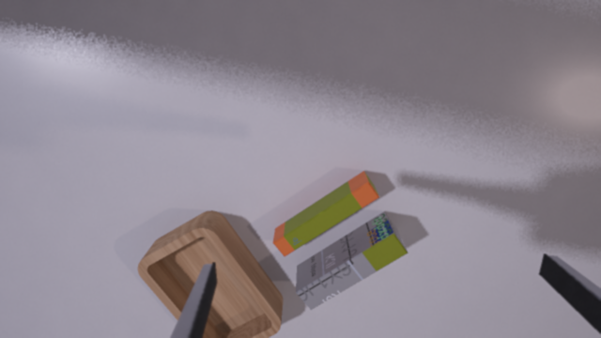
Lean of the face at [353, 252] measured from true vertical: 1°
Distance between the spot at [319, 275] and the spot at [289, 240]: 3 cm
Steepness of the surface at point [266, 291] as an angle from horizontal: 89°
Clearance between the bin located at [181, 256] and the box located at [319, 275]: 2 cm
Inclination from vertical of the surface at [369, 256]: 89°
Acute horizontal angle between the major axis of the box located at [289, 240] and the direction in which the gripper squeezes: 35°
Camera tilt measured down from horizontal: 71°
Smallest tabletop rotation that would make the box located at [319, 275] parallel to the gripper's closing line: 36°
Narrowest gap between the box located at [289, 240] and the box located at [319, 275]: 2 cm
